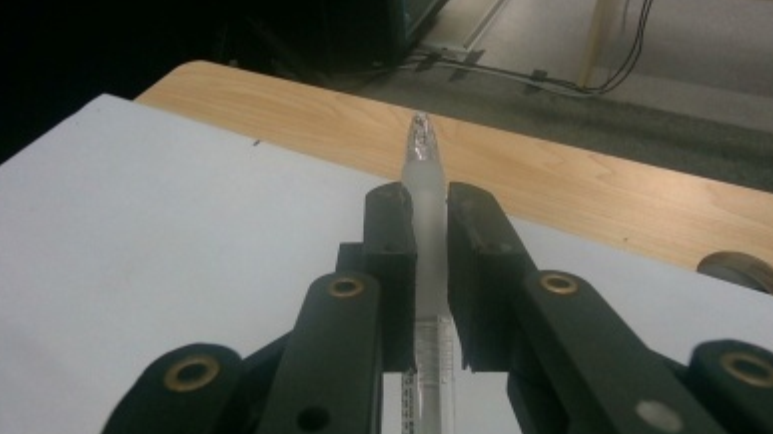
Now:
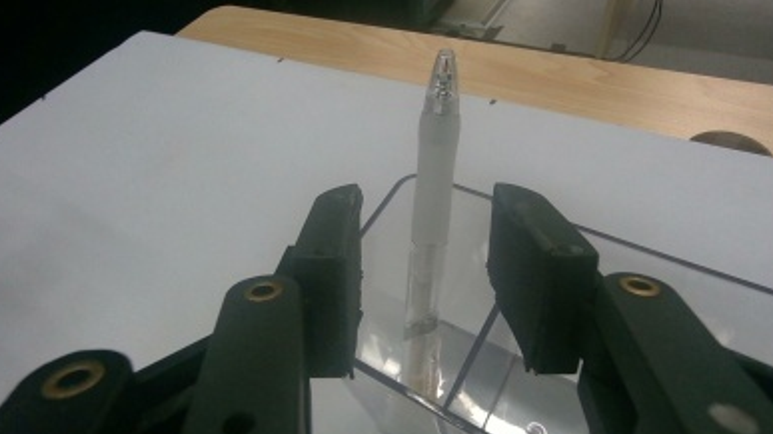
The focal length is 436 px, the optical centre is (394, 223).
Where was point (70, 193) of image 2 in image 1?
[10, 312]
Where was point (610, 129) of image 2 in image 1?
[619, 255]
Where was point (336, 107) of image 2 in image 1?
[318, 209]
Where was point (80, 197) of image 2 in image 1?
[21, 318]
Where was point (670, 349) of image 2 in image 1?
on the gripper
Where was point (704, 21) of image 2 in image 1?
[680, 50]
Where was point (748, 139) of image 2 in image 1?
[763, 264]
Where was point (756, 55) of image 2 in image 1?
[730, 87]
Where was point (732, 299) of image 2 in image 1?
out of view
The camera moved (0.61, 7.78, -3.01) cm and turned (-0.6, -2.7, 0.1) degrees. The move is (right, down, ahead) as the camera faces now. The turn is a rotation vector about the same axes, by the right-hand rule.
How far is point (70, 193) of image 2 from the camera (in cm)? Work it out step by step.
In image 1: (10, 312)
Lens distortion: small
With the camera's turn undone = (10, 312) rotated by (0.6, 2.7, -0.1) degrees = (46, 305)
Shift in y = 305 - 193 = 112 px
Pixels from centre = 305 - 223 = 82 px
Depth = (focal length * move down - pixels from centre * move ahead) / shift = (436 * 7.78 - 82 * (-3.01)) / 112 = (3392.08 - (-246.82)) / 112 = 3638.9 / 112 = 32.5 cm
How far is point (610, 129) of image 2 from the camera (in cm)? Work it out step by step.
In image 1: (619, 255)
Lens distortion: small
With the camera's turn undone = (619, 255) rotated by (0.6, 2.7, -0.1) degrees = (646, 251)
Shift in y = 251 - 129 = 122 px
Pixels from centre = 251 - 223 = 28 px
Depth = (focal length * move down - pixels from centre * move ahead) / shift = (436 * 7.78 - 28 * (-3.01)) / 122 = (3392.08 - (-84.28)) / 122 = 3476.36 / 122 = 28.5 cm
